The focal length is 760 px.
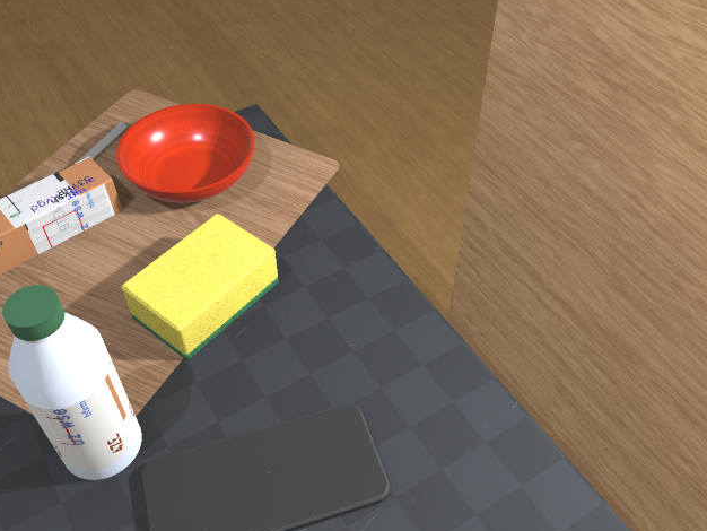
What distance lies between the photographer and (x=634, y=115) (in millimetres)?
802

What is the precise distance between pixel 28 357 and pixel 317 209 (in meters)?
0.33

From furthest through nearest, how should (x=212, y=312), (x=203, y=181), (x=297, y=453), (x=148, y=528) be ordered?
1. (x=203, y=181)
2. (x=212, y=312)
3. (x=297, y=453)
4. (x=148, y=528)

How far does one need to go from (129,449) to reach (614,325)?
2.203ft

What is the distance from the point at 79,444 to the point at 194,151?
0.34m

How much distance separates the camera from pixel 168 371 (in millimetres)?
582

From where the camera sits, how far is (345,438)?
21.09 inches

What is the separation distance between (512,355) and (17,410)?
0.85 meters

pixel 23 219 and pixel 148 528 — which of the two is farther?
pixel 23 219

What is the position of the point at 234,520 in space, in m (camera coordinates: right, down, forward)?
(-0.078, 0.167, 0.497)

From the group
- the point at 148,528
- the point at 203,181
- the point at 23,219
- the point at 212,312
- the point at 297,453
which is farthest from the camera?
the point at 203,181

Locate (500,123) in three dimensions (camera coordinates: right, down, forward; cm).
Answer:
(19.7, -19.0, 101.2)

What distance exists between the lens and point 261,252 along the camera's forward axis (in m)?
0.61

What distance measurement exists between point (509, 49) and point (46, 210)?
0.58 m

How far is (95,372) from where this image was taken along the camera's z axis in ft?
1.48

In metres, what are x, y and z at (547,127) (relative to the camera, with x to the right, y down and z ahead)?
(0.239, -0.171, 0.933)

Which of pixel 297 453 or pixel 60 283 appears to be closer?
pixel 297 453

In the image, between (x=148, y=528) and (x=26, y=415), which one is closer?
(x=148, y=528)

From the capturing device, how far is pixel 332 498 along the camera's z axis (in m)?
0.51

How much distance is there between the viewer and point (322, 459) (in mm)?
526

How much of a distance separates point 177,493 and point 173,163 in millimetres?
342

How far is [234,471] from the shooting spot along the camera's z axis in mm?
519

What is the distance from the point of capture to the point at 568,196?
3.120ft
